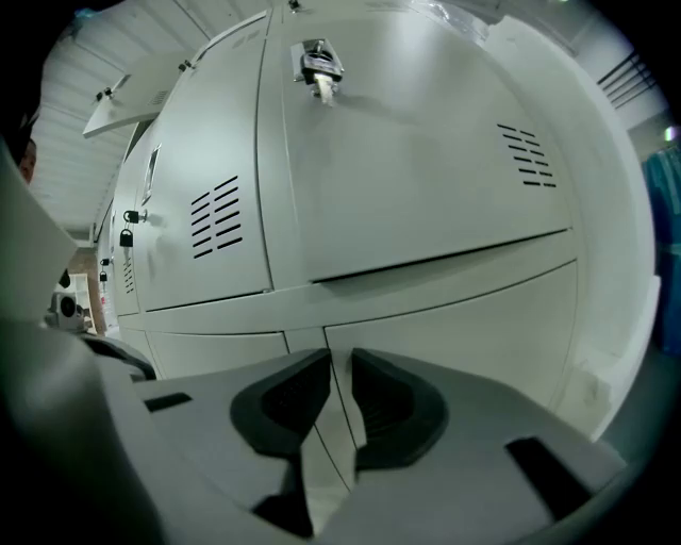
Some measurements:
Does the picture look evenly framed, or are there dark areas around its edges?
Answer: The corners are dark, as the wide fisheye view leaves black areas around the edges.
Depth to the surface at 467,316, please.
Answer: About 9.0 cm
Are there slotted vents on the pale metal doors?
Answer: Yes, there are rows of dark slots on the doors.
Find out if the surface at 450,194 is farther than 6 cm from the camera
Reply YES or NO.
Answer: YES
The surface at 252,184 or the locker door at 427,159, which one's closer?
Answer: The locker door at 427,159
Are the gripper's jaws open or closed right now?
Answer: The jaws look nearly closed, with only a narrow gap between the black tips.
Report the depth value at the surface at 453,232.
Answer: About 8.4 cm
